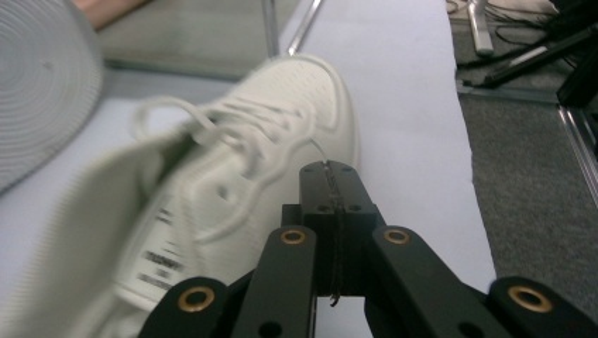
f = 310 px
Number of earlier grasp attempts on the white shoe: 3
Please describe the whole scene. A white lace-up shoe lies on a white surface, with a black gripper with brass-colored fittings in front of it. A round, ridged, pale item is at the left edge. On the right, past the edge of the surface, there is a grey floor with dark equipment and cables.
is the spot at pixel x=429, y=188 closer than 53 cm to the camera yes
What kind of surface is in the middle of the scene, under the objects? They are on a flat white surface, like a covered table.
Give the depth of the point at x=271, y=27 relative to the camera. 24.9 cm
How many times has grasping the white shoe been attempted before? 3 times
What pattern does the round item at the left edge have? Concentric rings
